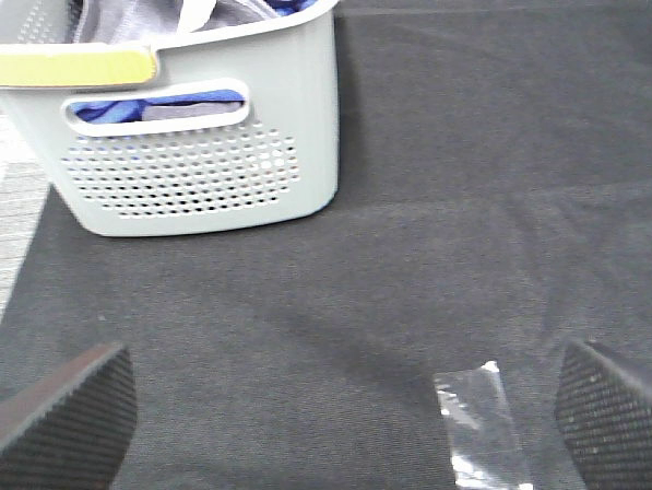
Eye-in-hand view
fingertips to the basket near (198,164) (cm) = 32.4
